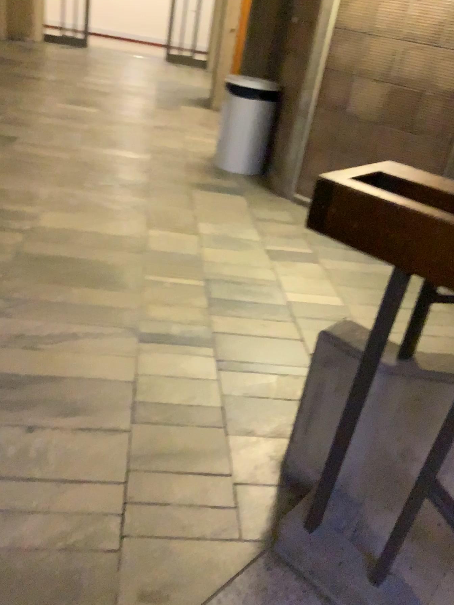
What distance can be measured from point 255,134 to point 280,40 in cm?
94

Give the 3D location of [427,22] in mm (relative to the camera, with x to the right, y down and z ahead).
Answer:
(1191, -1660, 3210)

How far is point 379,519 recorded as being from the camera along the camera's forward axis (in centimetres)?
141

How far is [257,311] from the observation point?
2515mm

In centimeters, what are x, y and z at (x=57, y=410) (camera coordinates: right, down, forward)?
(-53, 34, 171)

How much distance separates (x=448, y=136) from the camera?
3.29m

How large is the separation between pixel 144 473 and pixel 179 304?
3.38ft

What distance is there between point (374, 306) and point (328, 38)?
1.98 m

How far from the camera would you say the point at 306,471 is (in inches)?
60.6

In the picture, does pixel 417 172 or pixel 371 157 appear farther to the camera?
pixel 371 157

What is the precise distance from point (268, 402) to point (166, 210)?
194 cm

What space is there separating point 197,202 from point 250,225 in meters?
0.45

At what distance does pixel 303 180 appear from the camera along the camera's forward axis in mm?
4034

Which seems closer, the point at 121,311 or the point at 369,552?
the point at 369,552

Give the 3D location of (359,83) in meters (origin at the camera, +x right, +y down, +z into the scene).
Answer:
(0.87, -1.45, 3.58)

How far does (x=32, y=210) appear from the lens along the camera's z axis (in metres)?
3.14

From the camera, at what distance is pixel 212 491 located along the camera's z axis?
1.53m

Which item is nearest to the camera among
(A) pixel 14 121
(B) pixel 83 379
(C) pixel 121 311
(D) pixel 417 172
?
(D) pixel 417 172

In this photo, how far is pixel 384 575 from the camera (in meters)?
1.24

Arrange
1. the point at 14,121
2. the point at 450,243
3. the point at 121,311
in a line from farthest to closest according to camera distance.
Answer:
the point at 14,121, the point at 121,311, the point at 450,243

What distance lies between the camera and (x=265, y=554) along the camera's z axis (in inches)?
54.1

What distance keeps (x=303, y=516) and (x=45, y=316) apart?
4.27ft
